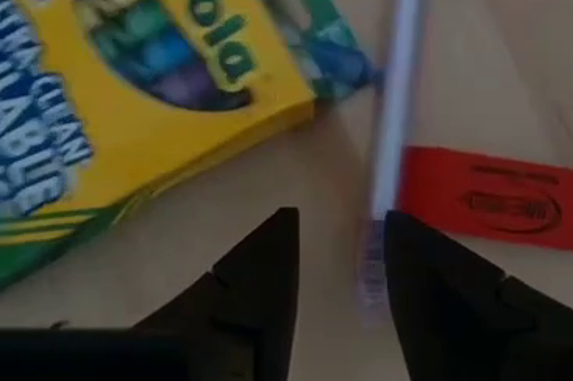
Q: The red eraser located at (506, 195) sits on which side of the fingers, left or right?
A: Right
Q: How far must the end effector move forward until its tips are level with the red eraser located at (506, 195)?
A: Approximately 13mm
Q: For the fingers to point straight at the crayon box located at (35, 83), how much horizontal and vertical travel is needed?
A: 65mm to the left / 33mm up
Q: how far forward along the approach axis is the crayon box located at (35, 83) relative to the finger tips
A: Approximately 5mm
